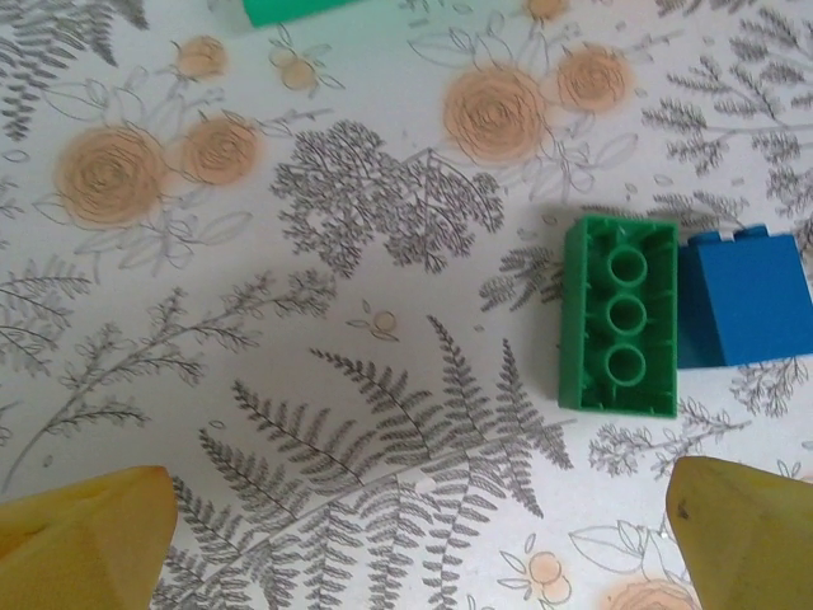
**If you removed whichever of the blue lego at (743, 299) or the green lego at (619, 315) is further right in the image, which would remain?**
The green lego

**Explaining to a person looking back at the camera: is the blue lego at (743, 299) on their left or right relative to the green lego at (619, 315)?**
Left

